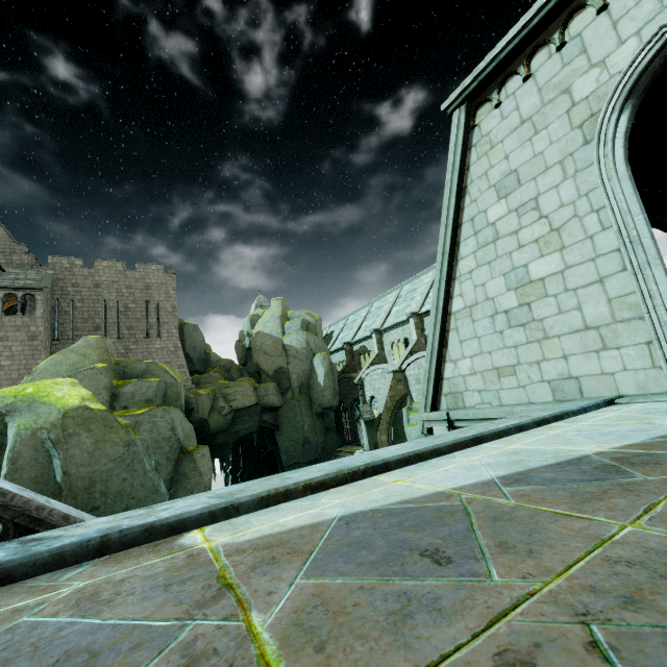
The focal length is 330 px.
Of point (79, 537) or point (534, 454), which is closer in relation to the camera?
point (79, 537)

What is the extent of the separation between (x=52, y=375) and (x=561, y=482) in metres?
22.9

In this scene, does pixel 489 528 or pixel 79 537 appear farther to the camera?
pixel 79 537

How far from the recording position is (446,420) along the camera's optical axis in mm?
6746

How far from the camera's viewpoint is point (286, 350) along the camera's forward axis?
1353 inches

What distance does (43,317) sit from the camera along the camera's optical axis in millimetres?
24984

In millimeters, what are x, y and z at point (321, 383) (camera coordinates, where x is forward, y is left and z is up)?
(32969, 1185, -4894)

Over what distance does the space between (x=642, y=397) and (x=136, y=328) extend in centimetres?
3379

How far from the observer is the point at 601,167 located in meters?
4.74

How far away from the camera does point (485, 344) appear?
21.1 ft

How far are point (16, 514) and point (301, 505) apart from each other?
337cm

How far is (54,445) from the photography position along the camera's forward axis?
1010 centimetres

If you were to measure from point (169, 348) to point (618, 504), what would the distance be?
33708 millimetres

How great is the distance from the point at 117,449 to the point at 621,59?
14.9 m

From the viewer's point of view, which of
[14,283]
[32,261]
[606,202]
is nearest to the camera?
[606,202]

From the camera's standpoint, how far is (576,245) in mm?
5051

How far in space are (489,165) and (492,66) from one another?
5.29ft

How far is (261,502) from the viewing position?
198 cm

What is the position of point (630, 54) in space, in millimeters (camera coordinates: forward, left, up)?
(4465, -3970, 3732)

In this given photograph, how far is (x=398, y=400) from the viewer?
2748 centimetres

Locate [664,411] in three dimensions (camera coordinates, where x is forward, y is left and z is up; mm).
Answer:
(3318, -3292, -773)

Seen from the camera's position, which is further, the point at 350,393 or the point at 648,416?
the point at 350,393

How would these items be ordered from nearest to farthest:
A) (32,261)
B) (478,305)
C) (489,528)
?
(489,528)
(478,305)
(32,261)
